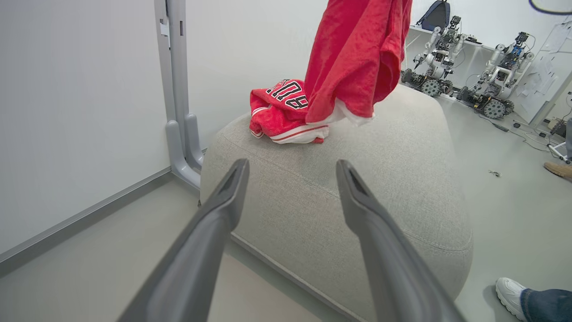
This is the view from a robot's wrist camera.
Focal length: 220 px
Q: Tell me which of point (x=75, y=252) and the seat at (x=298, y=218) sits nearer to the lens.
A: The seat at (x=298, y=218)
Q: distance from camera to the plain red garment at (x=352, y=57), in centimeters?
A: 25.9 cm
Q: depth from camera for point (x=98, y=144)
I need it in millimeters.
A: 496 mm
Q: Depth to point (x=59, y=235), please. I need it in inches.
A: 20.5 in
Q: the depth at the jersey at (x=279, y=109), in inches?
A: 16.5 in
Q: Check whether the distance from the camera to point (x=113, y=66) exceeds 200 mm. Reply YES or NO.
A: YES
